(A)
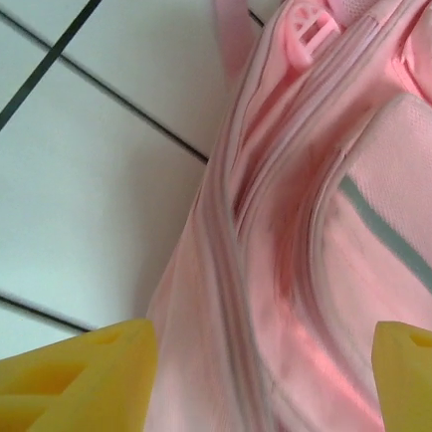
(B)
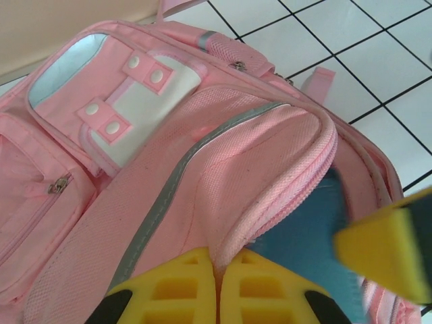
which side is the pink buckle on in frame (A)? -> right
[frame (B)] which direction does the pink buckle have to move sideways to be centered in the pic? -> right
